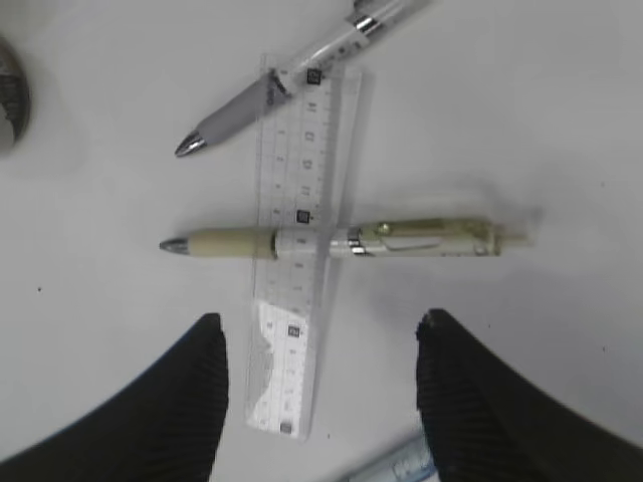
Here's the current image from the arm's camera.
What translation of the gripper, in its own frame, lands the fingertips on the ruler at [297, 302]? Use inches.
It's 0.3 inches to the left, 1.7 inches down and 3.0 inches forward in the gripper's frame.
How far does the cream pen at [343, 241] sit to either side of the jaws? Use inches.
0.4 inches to the right, approximately.
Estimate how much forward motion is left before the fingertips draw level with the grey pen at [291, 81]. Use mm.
About 95 millimetres.
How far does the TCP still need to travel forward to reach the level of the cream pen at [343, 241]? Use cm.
I'd say 7.6 centimetres.
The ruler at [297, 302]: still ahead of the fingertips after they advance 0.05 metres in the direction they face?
Yes
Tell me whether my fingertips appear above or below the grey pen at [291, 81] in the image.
In the image, the fingertips are below the grey pen at [291, 81].
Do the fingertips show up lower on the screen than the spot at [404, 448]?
No.
